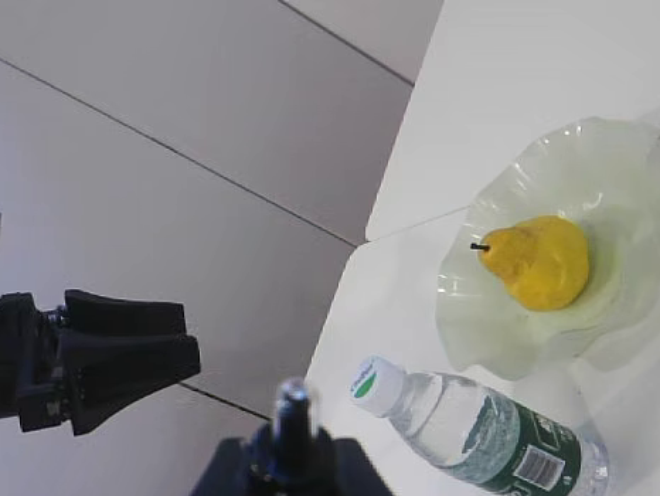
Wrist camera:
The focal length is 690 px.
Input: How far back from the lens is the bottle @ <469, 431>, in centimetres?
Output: 41.1 centimetres
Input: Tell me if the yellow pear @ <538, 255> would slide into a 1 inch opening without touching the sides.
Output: Nope
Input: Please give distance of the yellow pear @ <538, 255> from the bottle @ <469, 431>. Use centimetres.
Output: 17.3 centimetres
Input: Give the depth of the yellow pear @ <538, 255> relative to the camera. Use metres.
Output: 0.517 metres
